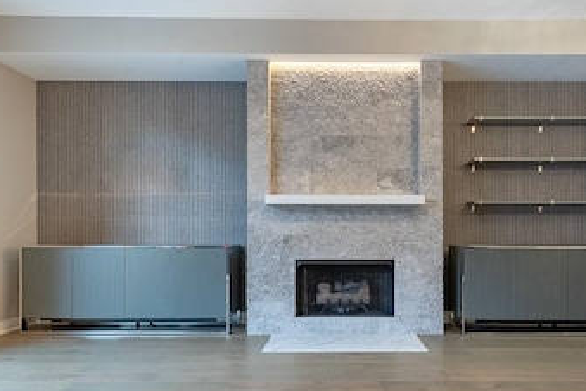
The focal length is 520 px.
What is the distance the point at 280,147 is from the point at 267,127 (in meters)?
0.25

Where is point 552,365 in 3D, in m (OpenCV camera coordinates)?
(1.84, 1.20, 3.44)

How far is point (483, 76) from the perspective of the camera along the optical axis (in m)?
5.36

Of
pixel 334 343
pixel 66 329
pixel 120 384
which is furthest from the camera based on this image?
pixel 66 329

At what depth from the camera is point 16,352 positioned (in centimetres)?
432

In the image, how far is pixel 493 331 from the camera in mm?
4823

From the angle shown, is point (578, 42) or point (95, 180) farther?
point (95, 180)

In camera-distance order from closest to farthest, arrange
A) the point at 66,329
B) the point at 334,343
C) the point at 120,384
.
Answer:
the point at 120,384
the point at 334,343
the point at 66,329

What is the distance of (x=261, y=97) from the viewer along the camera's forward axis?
508 cm

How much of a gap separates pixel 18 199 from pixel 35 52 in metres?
1.51

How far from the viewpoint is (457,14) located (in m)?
4.61

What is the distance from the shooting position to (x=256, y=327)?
16.1 ft

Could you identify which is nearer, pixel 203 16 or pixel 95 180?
pixel 203 16

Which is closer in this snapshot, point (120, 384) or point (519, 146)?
point (120, 384)

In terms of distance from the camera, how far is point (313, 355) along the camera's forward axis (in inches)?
158

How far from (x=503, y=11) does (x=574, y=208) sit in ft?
7.56

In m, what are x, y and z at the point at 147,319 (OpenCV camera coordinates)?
(-1.37, 1.20, 5.10)

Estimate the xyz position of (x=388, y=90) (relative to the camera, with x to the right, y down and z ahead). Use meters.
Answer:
(0.95, -1.01, 5.13)

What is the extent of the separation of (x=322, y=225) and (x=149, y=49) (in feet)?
7.25

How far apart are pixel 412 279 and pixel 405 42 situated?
2188 millimetres

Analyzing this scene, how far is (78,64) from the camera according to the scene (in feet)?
17.7

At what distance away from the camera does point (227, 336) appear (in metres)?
4.83

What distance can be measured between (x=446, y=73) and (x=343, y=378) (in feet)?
11.0
